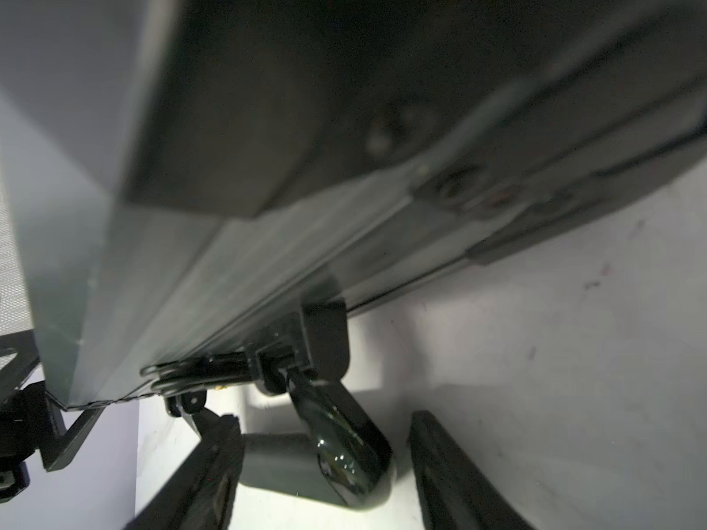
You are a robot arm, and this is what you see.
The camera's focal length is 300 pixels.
the spot at pixel 149,507 depth value - 6 centimeters.
distance from camera to the spot at pixel 571,313 - 8 centimeters.
the spot at pixel 159,477 vs the spot at pixel 542,313 closest - The spot at pixel 542,313.
straight-line distance the spot at pixel 636,366 to the spot at pixel 659,260 - 2 centimeters.
nearest to cam (the spot at pixel 659,260|the spot at pixel 426,336) - The spot at pixel 659,260.
depth reading for the spot at pixel 636,366 - 7 centimeters.
the spot at pixel 571,313–the spot at pixel 149,507 distance - 10 centimeters.
